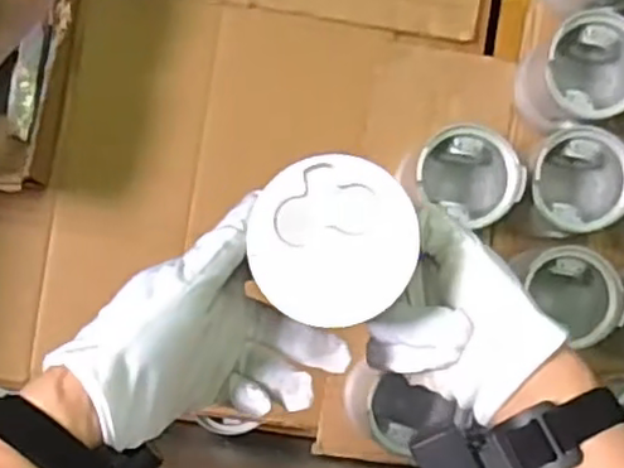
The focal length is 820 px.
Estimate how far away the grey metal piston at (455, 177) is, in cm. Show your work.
Edges: (427, 141), (513, 208)
True size ≈ 9.1 cm
Size in the image = √((513 - 427)² + (208 - 141)²) = 109 px
Depth = focal length · true size / size in the image = 820 · 9.1 / 109 = 68.5 cm
